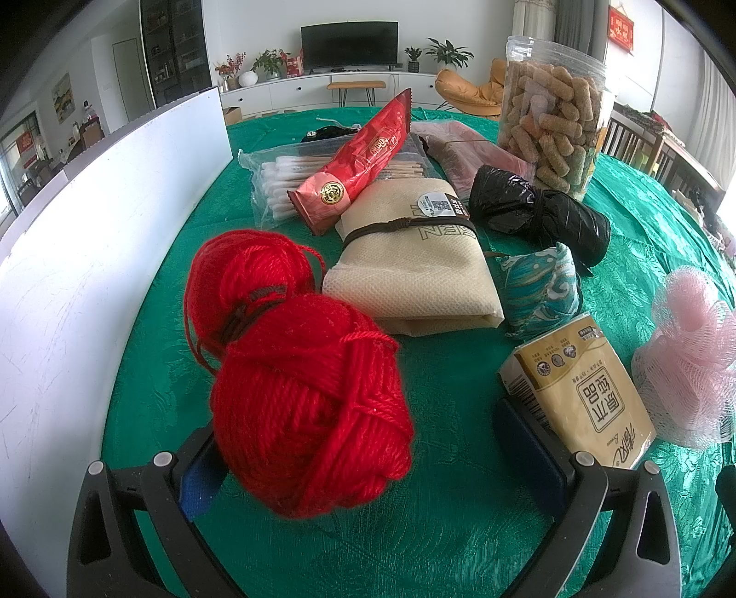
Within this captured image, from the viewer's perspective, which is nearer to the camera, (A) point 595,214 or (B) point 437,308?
(B) point 437,308

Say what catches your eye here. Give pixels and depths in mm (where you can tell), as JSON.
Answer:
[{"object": "teal patterned pouch", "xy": [541, 290], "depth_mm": 107}, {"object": "folded beige cloth bag", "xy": [414, 276], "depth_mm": 104}, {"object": "white board", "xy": [92, 258]}, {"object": "red yarn ball", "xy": [304, 396], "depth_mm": 61}, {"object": "red packet", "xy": [359, 157], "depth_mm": 152}, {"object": "tissue pack", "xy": [580, 391], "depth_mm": 83}]

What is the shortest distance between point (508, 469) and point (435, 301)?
2.90 inches

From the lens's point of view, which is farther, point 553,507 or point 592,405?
point 592,405

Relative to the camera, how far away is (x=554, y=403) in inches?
3.26

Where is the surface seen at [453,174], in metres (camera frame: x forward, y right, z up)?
(0.211, 0.069, 0.119)

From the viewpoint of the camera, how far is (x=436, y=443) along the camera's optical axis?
0.327 ft

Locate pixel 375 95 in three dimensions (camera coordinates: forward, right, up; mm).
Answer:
(1896, 34, 1882)

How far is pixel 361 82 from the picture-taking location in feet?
5.758

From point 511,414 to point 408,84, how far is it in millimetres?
2643

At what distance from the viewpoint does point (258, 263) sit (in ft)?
0.287

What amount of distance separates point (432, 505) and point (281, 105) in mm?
2872

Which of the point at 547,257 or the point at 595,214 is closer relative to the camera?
the point at 547,257

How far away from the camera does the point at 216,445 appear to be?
0.075m

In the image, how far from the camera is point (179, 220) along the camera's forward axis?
18.4cm

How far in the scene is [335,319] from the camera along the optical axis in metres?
0.074

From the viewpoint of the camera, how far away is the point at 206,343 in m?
0.090
